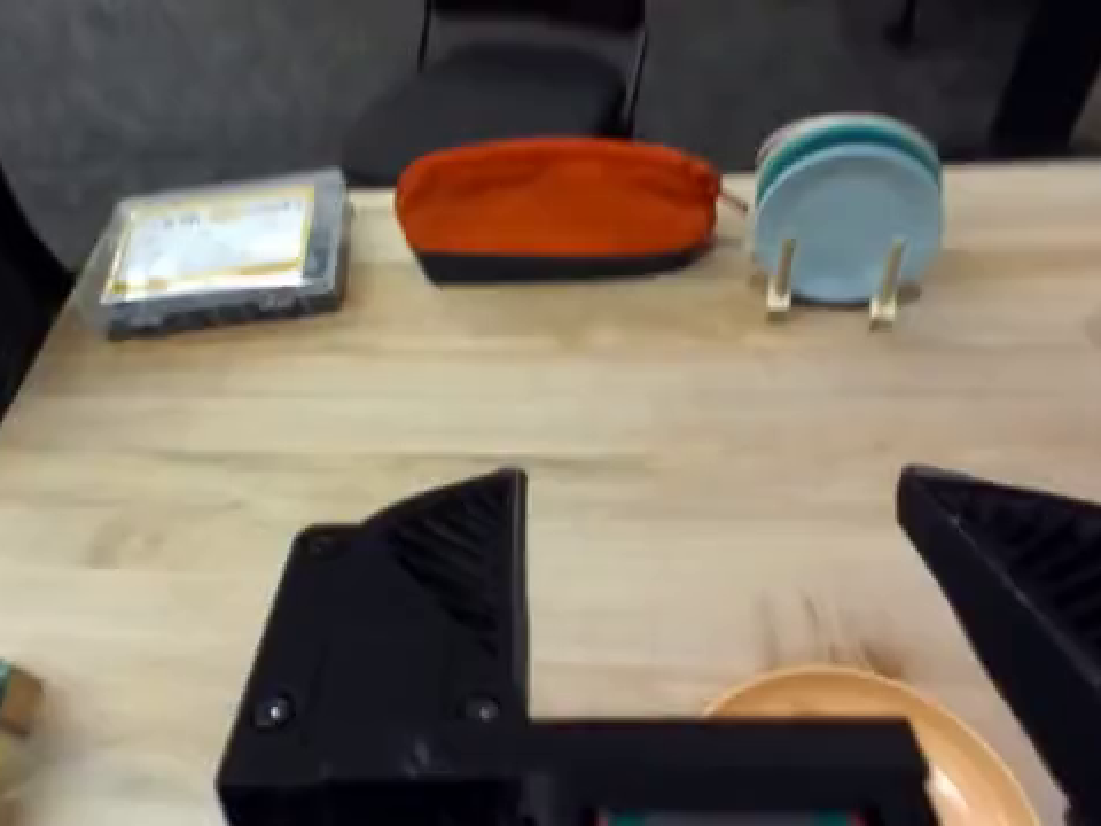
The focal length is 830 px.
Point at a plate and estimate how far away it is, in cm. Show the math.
Location: (852, 198)
Endpoints: (753, 224), (941, 224)
Span in pixels = 941 − 753 = 188 px
Real span ≈ 11.3 cm
Depth = focal length × real span ÷ span in pixels = 830 × 11.3 ÷ 188 = 49.9 cm
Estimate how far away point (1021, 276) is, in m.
0.579
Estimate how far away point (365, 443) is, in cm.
57.7
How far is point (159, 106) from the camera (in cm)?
239.3
